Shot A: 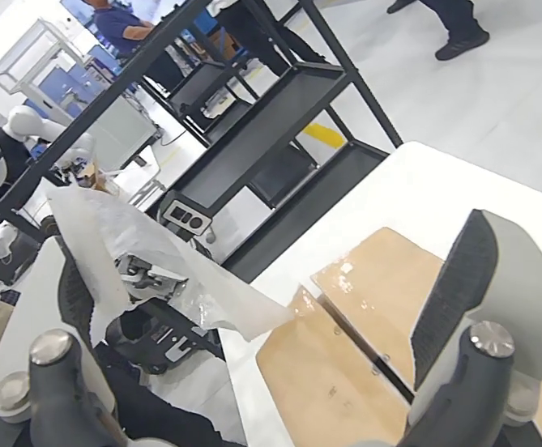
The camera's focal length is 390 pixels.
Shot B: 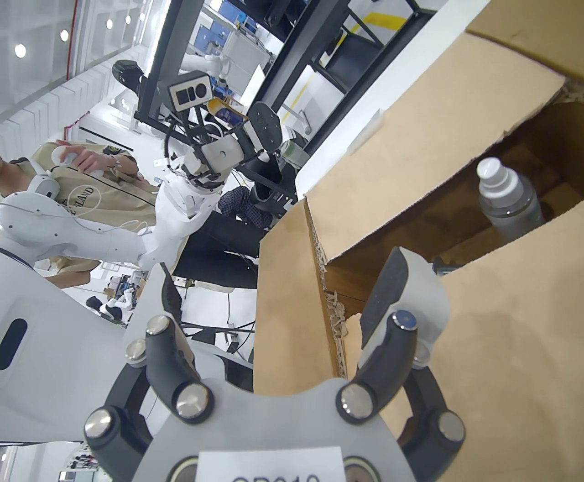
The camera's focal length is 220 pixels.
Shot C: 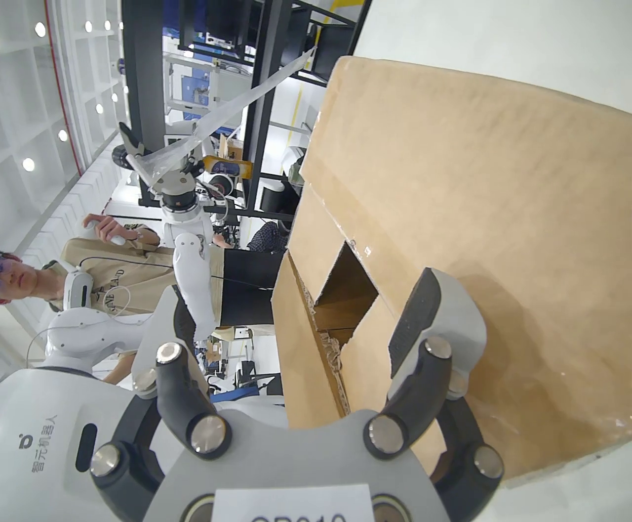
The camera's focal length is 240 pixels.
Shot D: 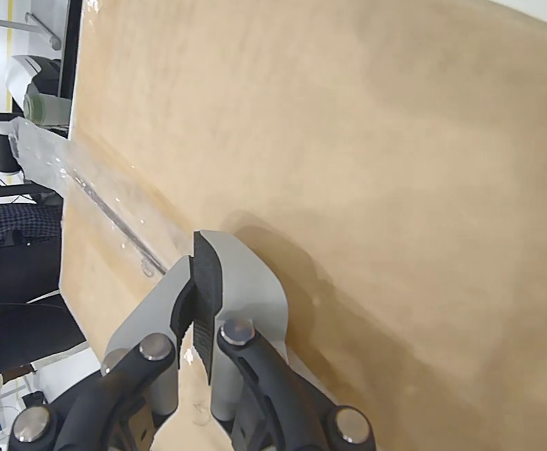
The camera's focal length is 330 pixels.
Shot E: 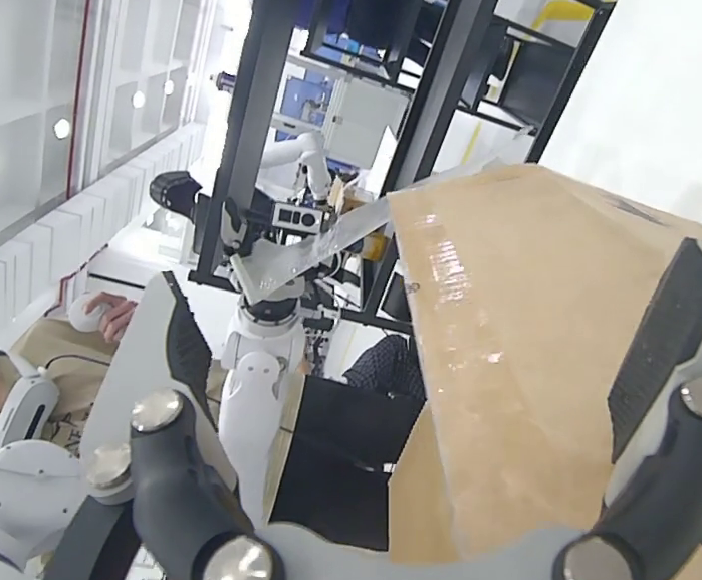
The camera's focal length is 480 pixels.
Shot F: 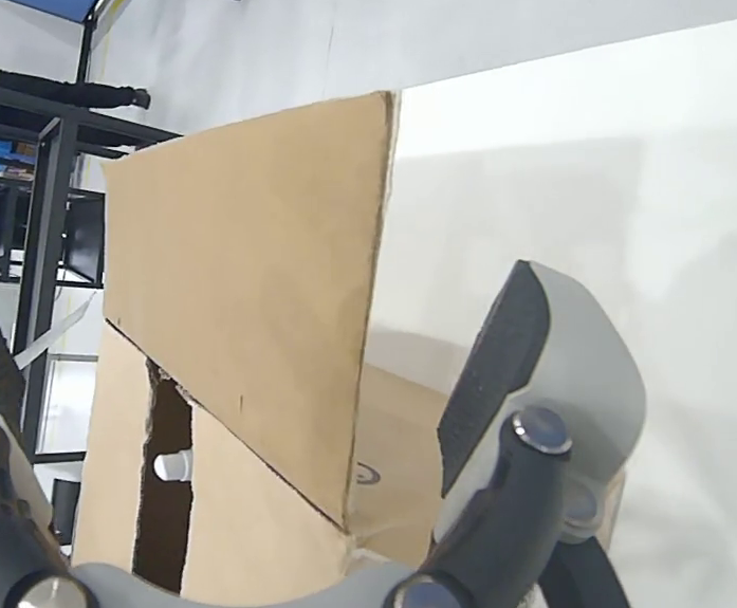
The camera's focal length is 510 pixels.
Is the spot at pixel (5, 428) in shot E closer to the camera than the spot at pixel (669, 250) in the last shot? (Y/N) N
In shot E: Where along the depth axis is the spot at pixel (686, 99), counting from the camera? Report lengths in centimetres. About 40.2 cm
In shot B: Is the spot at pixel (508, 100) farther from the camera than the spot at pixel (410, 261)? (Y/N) Y
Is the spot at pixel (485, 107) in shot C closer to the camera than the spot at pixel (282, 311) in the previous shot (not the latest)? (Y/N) Y
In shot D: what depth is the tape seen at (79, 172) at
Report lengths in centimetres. About 16.8 cm
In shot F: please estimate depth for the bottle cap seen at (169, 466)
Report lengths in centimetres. About 29.0 cm
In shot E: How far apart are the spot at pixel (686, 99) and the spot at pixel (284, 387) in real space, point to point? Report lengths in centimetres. About 57.9 cm
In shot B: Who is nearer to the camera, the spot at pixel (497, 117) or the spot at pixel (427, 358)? The spot at pixel (427, 358)
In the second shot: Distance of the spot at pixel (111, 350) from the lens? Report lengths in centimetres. About 39.2 cm
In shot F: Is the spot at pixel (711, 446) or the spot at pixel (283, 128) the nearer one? The spot at pixel (283, 128)
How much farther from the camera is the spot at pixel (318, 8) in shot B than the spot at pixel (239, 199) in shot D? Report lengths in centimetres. 48.3 cm
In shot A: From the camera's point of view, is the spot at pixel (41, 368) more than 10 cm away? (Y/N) N
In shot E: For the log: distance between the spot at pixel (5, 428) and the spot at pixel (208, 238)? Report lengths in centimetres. About 45.5 cm
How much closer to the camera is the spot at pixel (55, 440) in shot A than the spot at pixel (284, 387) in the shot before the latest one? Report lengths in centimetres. 61.2 cm
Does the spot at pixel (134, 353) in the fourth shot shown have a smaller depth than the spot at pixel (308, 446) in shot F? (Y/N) Y
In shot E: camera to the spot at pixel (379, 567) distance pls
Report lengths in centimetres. About 6.2 cm
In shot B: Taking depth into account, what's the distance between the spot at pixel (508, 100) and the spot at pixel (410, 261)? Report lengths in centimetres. About 14.7 cm
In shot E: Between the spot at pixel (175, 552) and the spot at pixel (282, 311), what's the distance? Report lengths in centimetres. About 52.9 cm
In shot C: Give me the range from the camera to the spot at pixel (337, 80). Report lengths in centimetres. About 21.5 cm
